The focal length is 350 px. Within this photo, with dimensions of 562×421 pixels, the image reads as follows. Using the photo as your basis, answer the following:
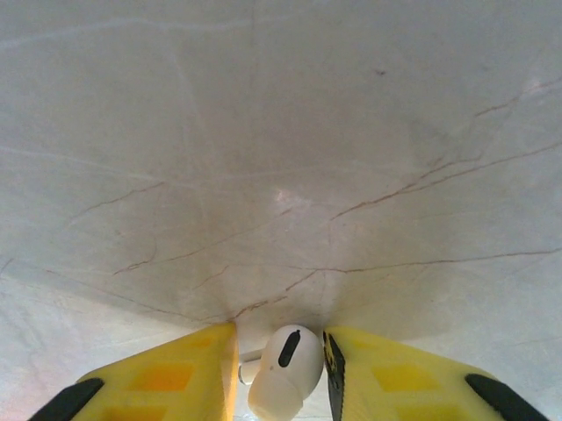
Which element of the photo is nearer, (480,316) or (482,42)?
(482,42)

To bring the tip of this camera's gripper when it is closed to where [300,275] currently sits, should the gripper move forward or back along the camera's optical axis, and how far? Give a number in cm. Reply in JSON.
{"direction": "back", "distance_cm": 1.7}

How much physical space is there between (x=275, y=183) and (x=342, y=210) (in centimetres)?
1.3

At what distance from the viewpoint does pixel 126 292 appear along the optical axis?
8.6cm

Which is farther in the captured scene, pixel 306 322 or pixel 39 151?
pixel 306 322

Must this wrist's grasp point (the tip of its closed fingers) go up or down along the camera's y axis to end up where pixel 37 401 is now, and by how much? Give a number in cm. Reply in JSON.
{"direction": "down", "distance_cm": 4.3}

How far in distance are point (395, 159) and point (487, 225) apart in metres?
0.024

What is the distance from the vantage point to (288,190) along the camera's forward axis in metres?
0.062

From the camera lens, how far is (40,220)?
0.072 metres

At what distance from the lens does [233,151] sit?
57 millimetres

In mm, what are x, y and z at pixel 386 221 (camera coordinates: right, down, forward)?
(20, 2, 64)

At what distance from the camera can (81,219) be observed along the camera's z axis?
71 mm

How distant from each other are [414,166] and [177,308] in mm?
66

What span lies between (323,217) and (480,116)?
3.0cm

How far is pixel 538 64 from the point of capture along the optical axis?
45 mm

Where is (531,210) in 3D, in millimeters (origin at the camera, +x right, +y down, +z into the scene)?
(45, 0, 60)

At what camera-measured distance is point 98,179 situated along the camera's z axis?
6.3 cm

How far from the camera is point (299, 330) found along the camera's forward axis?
8.7 centimetres

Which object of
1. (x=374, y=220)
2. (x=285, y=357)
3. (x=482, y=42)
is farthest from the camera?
(x=285, y=357)

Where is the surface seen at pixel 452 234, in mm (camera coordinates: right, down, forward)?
(33, 4, 65)

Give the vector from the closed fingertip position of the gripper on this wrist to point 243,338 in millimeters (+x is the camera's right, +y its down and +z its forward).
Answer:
(-11, 0, 2)

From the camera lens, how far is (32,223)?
7.3 centimetres

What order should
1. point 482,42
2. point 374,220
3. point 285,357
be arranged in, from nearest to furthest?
point 482,42 < point 374,220 < point 285,357

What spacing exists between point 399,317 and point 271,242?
38 millimetres

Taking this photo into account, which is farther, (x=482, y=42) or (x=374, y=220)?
(x=374, y=220)

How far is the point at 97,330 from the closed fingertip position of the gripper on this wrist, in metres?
0.054
